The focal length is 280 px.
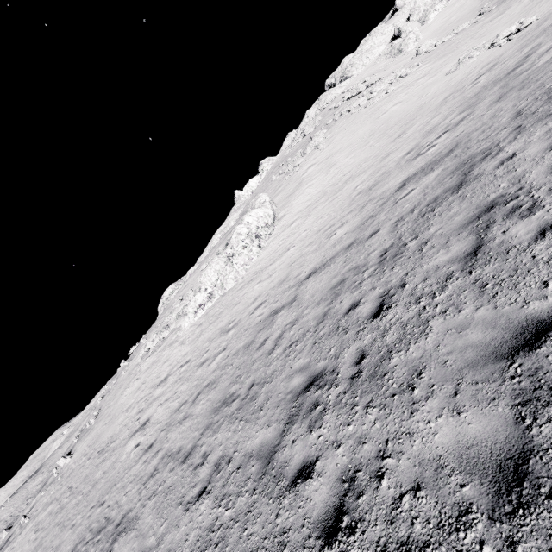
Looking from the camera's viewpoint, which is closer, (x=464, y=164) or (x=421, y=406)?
(x=421, y=406)

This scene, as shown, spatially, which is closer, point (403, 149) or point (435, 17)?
point (403, 149)

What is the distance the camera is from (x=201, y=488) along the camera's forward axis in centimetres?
655

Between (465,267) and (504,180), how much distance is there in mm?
3227

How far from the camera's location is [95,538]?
8.98 m

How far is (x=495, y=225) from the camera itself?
19.0ft

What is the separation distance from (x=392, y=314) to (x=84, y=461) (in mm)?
20280

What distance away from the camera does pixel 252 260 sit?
20.8 meters

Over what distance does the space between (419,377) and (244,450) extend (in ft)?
14.2

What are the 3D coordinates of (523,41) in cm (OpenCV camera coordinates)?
(1504, -1425, 1680)

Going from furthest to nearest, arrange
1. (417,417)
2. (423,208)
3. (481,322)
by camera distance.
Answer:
(423,208) > (481,322) > (417,417)

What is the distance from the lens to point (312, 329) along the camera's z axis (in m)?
8.32

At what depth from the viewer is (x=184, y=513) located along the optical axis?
6.35 meters

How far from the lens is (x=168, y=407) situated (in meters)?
13.0

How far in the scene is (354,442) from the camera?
430 cm

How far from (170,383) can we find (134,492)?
6372 mm

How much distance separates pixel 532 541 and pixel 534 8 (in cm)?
3445

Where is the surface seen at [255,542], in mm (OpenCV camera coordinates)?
(-317, 4171, 4312)

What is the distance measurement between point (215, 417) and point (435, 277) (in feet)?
24.8

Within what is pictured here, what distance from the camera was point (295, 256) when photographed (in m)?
15.6

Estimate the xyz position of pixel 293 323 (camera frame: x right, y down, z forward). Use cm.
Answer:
(62, 164, 962)

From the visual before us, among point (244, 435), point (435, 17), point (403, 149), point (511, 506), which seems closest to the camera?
point (511, 506)

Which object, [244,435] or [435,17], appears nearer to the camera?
[244,435]
